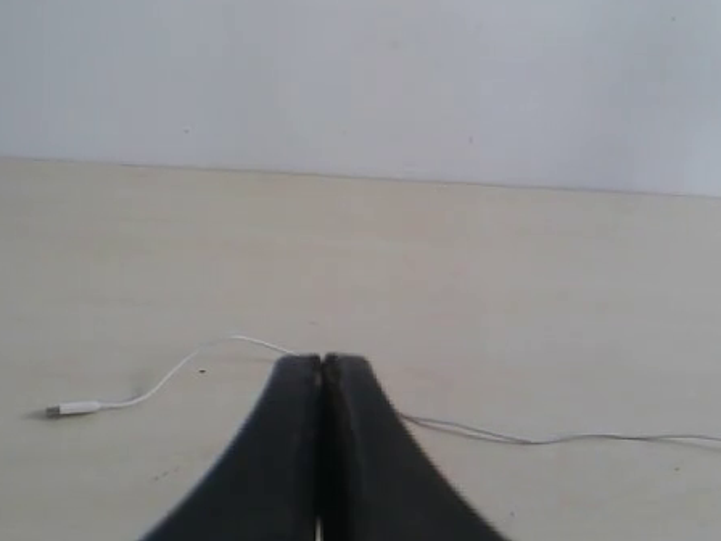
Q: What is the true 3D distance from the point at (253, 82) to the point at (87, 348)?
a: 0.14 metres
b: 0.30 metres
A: b: 0.30 metres
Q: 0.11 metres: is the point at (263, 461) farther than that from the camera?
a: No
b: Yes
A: a: No
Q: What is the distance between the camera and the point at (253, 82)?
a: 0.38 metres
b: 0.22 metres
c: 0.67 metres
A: c: 0.67 metres
